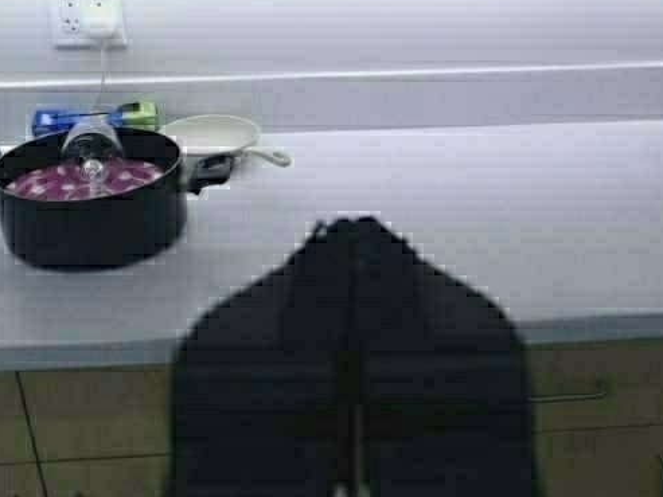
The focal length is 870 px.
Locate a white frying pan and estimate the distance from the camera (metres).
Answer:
(213,134), 1.372 metres

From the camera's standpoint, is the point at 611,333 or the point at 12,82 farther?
the point at 12,82

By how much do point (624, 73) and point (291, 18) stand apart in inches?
21.53

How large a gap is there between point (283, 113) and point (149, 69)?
8.55 inches

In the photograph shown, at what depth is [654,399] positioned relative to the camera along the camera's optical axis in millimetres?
985

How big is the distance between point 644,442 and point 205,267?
56.3cm

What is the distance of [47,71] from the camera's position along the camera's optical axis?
1.36 m

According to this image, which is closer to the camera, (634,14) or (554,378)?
(554,378)

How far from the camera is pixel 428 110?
139.9 centimetres

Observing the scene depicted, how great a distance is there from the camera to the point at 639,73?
1.38 meters

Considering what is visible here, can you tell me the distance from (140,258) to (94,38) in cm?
45.8

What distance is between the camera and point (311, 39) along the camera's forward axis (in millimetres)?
1349

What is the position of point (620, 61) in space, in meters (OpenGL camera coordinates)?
(0.471, 0.306, -1.372)

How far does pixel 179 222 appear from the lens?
107.9 cm

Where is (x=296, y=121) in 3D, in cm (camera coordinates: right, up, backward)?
(-5.6, 20.6, -140.1)

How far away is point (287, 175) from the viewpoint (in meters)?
1.27

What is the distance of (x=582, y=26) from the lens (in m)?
1.34
